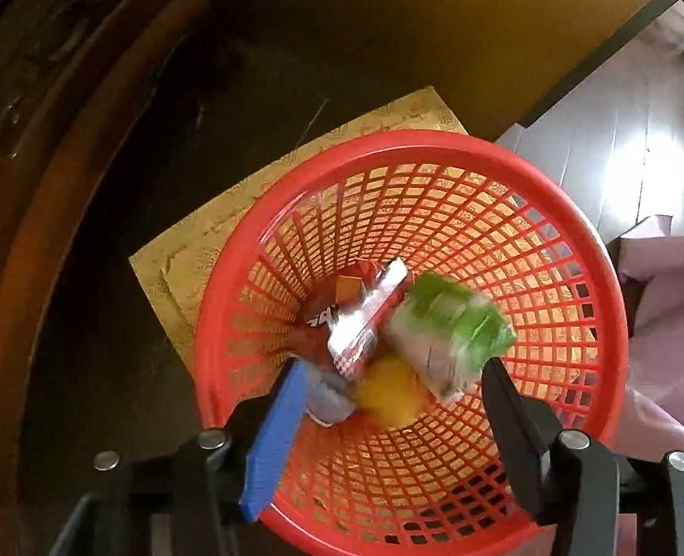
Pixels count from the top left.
(1) Along the viewing direction, how far away is the gold mat near (197, 245)?
a. 56.0 centimeters
b. 32.2 centimeters
c. 97.3 centimeters
d. 18.5 centimeters
Solution: b.
(2) Along the viewing direction, how far away is the surface at (526, 197)?
a. 17.8 centimeters
b. 39.1 centimeters
c. 8.1 centimeters
Solution: a.
(3) Along the viewing direction, how far away is the surface at (548, 251)?
a. 6.2 centimeters
b. 11.3 centimeters
c. 20.6 centimeters
d. 37.6 centimeters
Solution: c.
(4) Along the viewing direction, how far away is the surface at (660, 240)?
a. 46.7 centimeters
b. 91.9 centimeters
Solution: a.
(5) Along the viewing direction, how far away is the surface at (531, 546)?
a. 77.5 centimeters
b. 23.9 centimeters
c. 139.7 centimeters
d. 43.0 centimeters
Solution: b.
(6) Along the viewing direction, how far away is the surface at (432, 16)?
a. 34.1 centimeters
b. 23.0 centimeters
c. 15.6 centimeters
d. 50.5 centimeters
Solution: a.
(7) The surface at (681, 124): more than 200 centimeters from the lens or not?
a. Yes
b. No
Solution: b.
(8) Compute the depth of the surface at (496, 210) in camera coordinates.
a. 19.6 centimeters
b. 39.1 centimeters
c. 9.8 centimeters
Solution: a.
